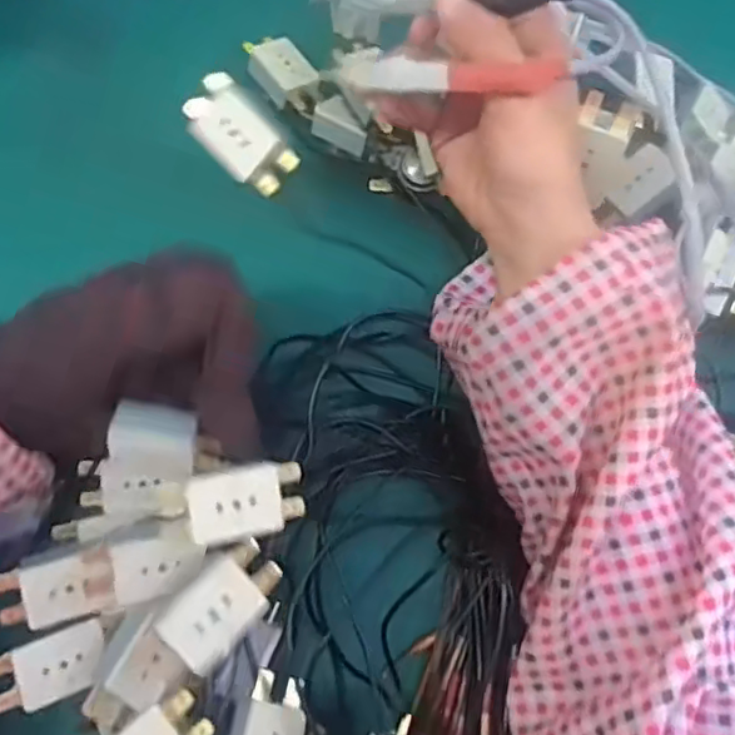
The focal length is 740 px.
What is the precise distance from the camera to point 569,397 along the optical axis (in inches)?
11.61

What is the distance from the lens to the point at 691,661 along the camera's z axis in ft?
0.87

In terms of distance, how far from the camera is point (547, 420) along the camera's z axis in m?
0.29

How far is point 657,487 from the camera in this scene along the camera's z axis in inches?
12.23

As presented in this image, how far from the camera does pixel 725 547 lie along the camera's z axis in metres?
0.29

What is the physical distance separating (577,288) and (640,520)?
9.9cm

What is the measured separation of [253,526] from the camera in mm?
311

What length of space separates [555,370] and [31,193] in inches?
16.61

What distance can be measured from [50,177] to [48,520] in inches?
11.15

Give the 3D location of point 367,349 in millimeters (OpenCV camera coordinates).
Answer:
(-1, -12, 412)

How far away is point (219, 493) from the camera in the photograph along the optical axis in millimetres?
306

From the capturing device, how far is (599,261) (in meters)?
0.29

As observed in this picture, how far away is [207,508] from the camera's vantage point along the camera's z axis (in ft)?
1.00

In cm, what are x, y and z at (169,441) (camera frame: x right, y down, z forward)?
(-9.2, 3.2, 34.2)

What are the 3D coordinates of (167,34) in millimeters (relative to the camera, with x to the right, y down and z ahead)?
(-146, -243, 517)

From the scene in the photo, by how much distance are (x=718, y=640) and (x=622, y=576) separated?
0.144ft
